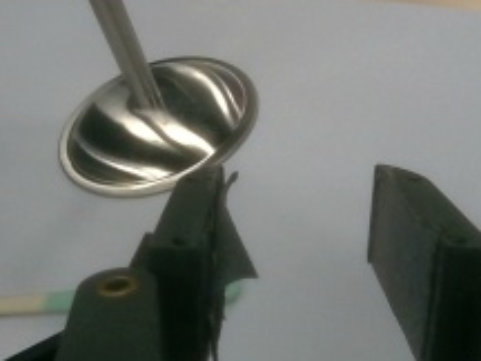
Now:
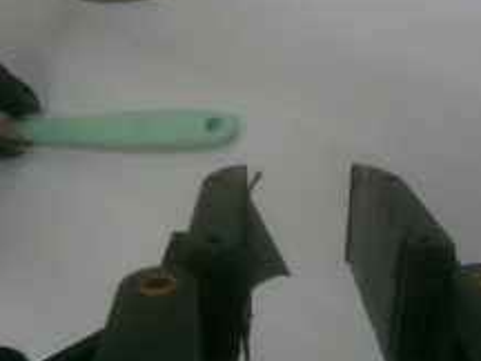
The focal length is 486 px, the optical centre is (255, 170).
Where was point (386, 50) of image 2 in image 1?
[343, 250]
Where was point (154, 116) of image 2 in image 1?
hidden
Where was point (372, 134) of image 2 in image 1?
[332, 323]
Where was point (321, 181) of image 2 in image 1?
out of view
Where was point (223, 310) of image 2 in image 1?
on the gripper
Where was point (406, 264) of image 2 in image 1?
on the gripper
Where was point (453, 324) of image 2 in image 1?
on the gripper
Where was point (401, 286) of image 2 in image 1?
on the gripper
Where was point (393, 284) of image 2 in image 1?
on the gripper
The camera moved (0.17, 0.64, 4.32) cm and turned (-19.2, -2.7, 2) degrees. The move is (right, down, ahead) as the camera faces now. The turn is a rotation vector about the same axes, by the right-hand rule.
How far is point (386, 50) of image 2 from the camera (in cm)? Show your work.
In image 1: (343, 250)
Lens distortion: small
Without the rotation = (343, 250) rotated by (19.2, 2.7, -2) degrees = (367, 82)
Disparity in y = 82 − 50 = 32 px
Pixels from centre = 82 − 170 = -88 px
Depth = (focal length × move down − pixels from centre × move ahead) / disparity = (486 × 0.64 − (-88) × 4.32) / 32 = (311.04 − (-380.16)) / 32 = 691.2 / 32 = 21.6 cm
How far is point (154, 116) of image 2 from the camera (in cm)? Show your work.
In image 1: hidden, so can't triangulate
Depth ≈ 22.3 cm
